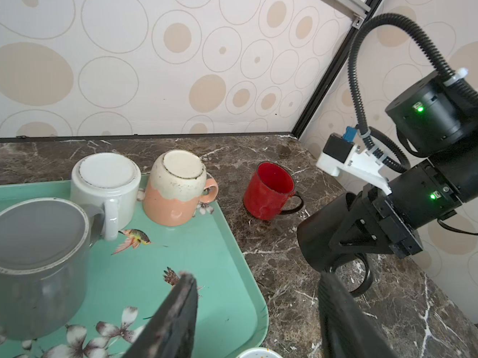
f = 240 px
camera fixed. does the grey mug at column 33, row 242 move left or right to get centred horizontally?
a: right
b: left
a
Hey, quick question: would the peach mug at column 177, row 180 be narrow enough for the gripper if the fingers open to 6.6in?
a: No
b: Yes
b
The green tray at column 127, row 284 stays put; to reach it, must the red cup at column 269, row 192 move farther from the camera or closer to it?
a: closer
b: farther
a
